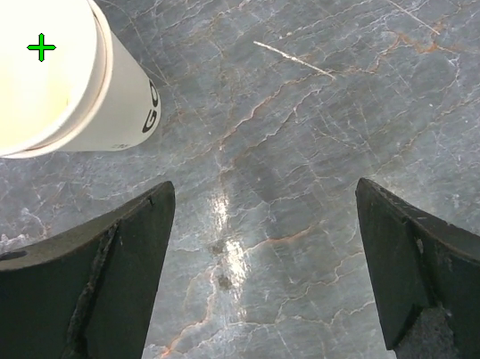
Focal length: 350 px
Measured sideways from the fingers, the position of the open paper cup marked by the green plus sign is 3.7 in to the left.
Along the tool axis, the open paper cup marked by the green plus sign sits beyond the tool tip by 1.7 in.
